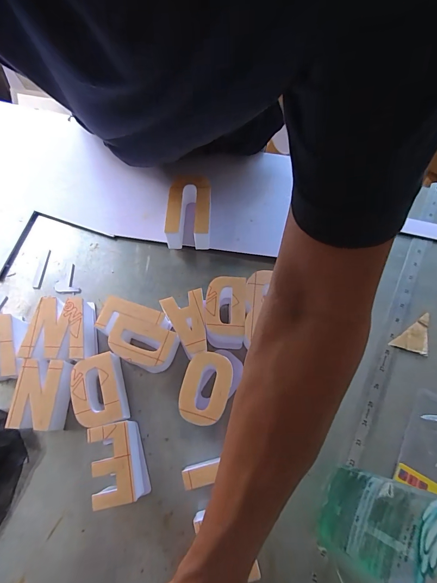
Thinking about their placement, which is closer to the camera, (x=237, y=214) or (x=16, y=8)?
(x=16, y=8)

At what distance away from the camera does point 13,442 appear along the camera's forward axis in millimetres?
372

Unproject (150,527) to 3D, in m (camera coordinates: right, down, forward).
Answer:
(-0.081, 0.275, 0.357)

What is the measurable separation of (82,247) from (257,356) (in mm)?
386

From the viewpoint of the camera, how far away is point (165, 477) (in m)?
0.376

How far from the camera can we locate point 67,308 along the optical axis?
0.410 meters

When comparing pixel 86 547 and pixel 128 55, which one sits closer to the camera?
pixel 128 55

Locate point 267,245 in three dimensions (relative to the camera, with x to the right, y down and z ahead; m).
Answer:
(0.082, -0.078, 0.555)

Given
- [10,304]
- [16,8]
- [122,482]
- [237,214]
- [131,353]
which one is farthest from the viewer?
[237,214]

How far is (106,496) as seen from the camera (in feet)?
1.081

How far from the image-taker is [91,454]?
38.8 cm

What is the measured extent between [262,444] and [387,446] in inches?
10.24

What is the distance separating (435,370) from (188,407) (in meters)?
0.337

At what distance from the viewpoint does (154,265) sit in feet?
1.602

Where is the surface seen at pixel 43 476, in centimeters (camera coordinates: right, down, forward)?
(-22.0, 23.1, 37.6)

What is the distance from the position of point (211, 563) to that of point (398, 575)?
0.130m

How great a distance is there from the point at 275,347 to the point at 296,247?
0.070m

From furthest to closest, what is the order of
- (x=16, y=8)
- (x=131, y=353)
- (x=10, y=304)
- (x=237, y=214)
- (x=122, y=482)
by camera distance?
(x=237, y=214) > (x=10, y=304) > (x=131, y=353) > (x=122, y=482) > (x=16, y=8)

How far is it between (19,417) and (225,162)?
50.2cm

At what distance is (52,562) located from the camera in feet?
1.118

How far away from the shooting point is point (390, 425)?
40.6 cm

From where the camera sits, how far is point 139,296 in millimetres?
469

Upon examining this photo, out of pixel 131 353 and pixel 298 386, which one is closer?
pixel 298 386
